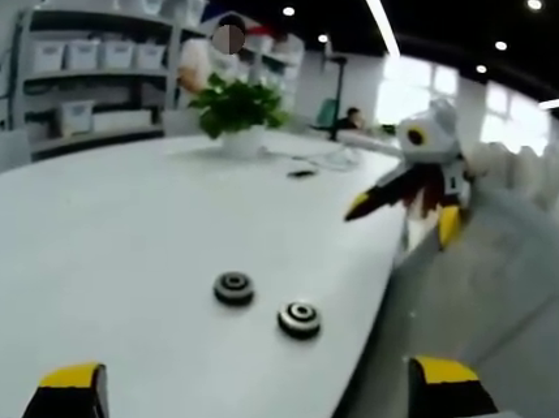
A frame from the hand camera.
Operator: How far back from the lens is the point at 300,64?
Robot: 452.8 centimetres
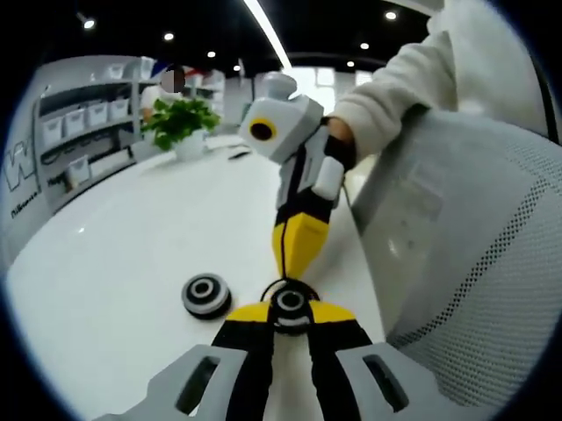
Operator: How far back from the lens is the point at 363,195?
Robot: 28.5 centimetres
